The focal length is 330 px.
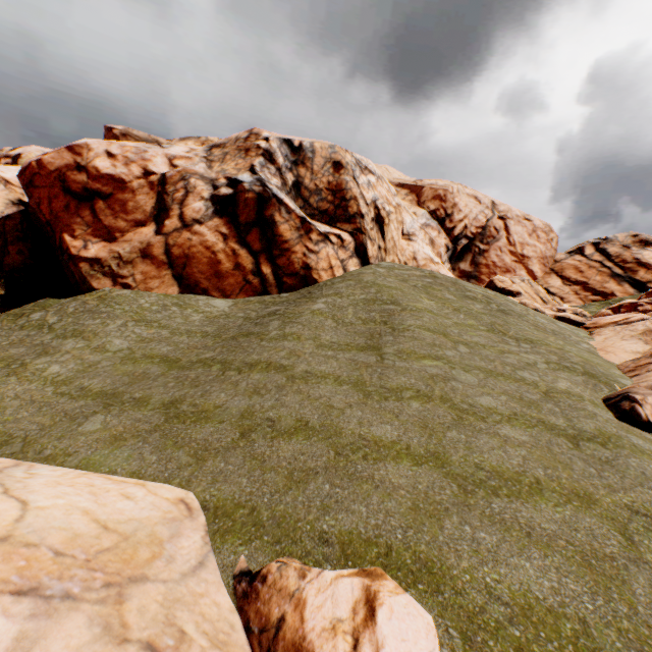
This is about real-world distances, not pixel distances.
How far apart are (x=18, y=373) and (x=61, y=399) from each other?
11.7ft

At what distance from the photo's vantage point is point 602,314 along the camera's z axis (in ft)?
106

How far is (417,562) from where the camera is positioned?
5.85 metres

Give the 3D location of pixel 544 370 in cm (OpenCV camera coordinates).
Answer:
(958, 194, 1429)

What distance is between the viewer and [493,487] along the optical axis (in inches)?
296

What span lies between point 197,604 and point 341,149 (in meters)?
31.9

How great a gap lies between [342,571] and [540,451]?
6.51 m

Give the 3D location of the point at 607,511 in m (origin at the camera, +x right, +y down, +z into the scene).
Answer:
(6.04, 3.99, 6.99)

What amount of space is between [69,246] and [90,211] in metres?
2.93

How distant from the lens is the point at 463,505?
278 inches

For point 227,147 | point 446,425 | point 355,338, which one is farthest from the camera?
point 227,147

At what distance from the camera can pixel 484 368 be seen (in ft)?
44.6

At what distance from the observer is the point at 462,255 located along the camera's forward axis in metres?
49.8

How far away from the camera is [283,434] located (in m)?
9.55

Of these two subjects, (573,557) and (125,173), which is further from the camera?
(125,173)

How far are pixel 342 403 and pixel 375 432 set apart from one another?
69.3 inches

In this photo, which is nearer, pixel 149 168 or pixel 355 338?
pixel 355 338

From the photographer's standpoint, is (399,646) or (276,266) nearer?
(399,646)

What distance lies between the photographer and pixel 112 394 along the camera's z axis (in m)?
12.8

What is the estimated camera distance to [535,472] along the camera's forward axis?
8.03 m

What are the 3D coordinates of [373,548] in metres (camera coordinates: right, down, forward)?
(0.89, 4.20, 6.15)

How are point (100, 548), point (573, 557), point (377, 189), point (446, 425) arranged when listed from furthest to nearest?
1. point (377, 189)
2. point (446, 425)
3. point (573, 557)
4. point (100, 548)

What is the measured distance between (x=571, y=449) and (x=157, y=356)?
16816 millimetres
